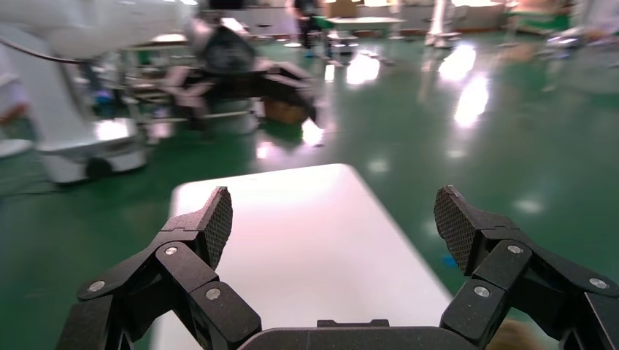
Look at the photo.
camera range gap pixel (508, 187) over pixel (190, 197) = 1.18 metres
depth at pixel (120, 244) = 1.63 metres
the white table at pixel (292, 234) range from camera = 0.81 metres
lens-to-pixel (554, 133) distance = 2.83 metres
